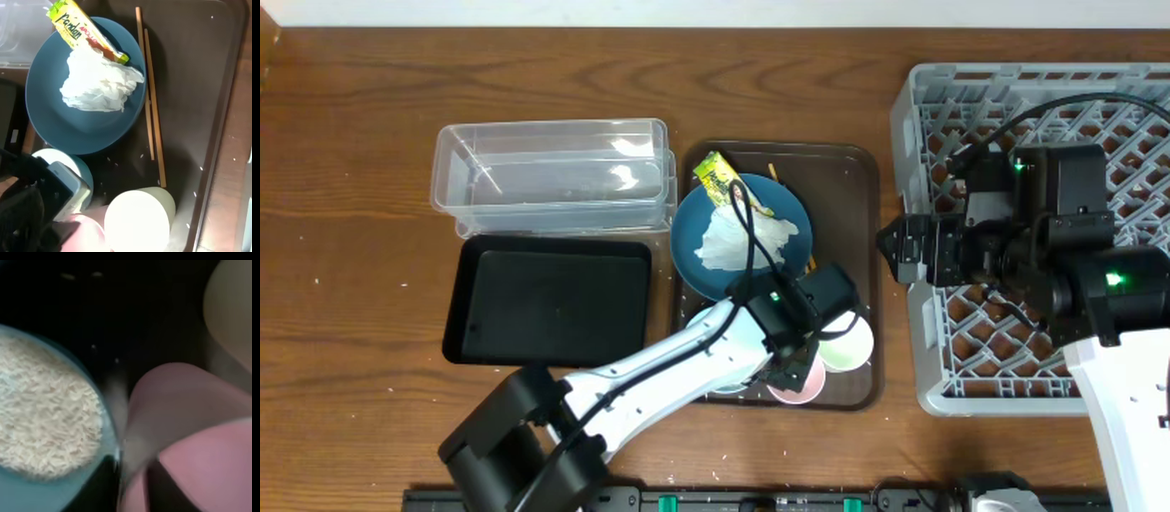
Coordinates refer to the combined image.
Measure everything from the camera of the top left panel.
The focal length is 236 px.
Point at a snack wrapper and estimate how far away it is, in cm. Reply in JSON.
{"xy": [81, 31], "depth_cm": 34.3}
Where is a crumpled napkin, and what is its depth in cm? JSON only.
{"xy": [98, 82], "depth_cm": 35.5}
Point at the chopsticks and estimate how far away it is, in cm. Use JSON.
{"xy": [154, 106], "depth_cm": 34.7}
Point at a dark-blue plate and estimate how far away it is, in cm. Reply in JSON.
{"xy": [62, 115], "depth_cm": 38.7}
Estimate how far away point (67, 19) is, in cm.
33.9
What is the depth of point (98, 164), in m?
0.367
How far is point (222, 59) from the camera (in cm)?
32.6
